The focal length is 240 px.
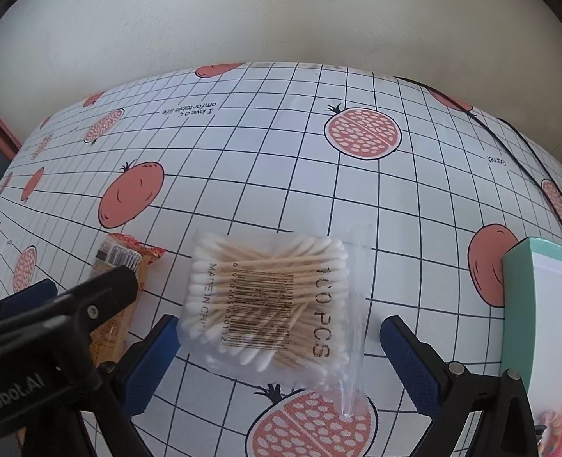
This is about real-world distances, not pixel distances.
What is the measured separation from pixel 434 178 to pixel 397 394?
148mm

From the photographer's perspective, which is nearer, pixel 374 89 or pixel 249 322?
pixel 249 322

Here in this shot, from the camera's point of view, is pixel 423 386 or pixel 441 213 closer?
pixel 423 386

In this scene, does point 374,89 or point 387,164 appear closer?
point 387,164

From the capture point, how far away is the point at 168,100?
0.236 m

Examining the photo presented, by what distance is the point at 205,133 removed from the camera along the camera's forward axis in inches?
7.57

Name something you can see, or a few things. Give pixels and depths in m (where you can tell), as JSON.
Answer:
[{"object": "black cable", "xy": [509, 153]}, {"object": "mint-green box", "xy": [544, 315]}, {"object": "snack bar", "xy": [119, 283], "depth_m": 0.088}]

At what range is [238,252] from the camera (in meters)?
0.105

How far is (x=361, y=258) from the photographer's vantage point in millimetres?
129

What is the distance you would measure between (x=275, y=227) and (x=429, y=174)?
0.123m

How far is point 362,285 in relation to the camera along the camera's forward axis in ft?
0.401

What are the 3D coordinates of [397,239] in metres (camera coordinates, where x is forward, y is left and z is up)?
(0.133, -0.070, -0.006)

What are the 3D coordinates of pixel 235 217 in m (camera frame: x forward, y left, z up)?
(0.149, 0.029, 0.007)

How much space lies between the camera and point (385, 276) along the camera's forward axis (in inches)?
4.85

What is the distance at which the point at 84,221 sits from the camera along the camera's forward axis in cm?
16.5

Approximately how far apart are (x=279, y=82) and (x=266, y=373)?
257 millimetres

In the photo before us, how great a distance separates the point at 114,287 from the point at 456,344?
179mm

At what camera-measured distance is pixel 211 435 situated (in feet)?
0.291
